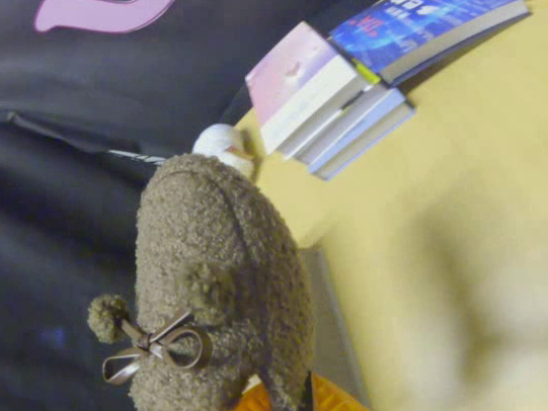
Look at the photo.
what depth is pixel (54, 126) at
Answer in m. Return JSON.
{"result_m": 0.763}
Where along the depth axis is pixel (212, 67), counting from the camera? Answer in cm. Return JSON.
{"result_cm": 76.3}
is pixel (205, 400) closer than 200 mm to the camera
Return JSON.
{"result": true}
